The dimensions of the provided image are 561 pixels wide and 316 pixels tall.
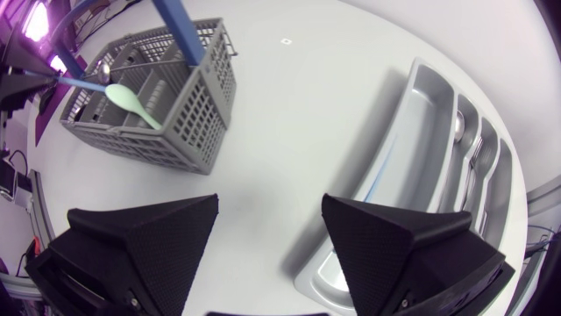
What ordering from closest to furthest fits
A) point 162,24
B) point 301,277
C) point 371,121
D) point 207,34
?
point 301,277, point 207,34, point 371,121, point 162,24

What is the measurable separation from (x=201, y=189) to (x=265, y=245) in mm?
100

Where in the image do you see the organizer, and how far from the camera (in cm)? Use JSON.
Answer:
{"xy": [429, 96], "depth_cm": 25.5}

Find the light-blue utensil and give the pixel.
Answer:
(79, 82)

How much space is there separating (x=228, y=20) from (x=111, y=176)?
1.289ft

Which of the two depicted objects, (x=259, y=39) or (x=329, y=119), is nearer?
(x=329, y=119)

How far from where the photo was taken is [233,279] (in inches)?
7.18

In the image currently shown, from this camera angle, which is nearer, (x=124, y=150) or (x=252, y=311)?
(x=252, y=311)

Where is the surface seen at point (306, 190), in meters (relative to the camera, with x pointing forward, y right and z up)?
(0.220, 0.038, -0.049)

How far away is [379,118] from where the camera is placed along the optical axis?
25.4 cm

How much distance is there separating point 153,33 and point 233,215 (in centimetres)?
25.0

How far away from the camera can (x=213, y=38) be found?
16.7 cm

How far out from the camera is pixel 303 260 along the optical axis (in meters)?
0.19

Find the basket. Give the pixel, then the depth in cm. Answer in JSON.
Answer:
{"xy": [166, 132], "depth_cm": 12.8}

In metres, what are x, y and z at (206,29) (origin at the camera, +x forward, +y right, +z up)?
(0.191, -0.076, 0.136)

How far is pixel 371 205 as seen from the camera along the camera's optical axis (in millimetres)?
72

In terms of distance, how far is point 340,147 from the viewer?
9.41 inches

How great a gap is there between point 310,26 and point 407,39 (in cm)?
23.8

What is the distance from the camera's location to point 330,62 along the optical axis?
30.1 cm

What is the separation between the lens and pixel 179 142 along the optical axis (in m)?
0.15
